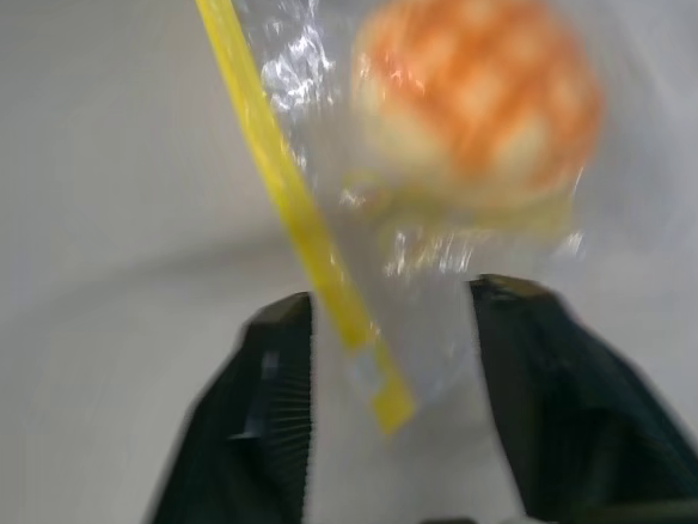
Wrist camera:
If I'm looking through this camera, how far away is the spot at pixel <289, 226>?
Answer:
13.9 centimetres
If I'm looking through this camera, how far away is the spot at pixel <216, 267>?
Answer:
13.7 centimetres
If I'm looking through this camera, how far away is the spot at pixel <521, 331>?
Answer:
7.2 centimetres
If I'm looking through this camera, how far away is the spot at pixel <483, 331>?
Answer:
9.0 centimetres
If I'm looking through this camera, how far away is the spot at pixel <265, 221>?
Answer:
14.0 centimetres
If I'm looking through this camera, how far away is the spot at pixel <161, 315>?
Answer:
13.2 centimetres
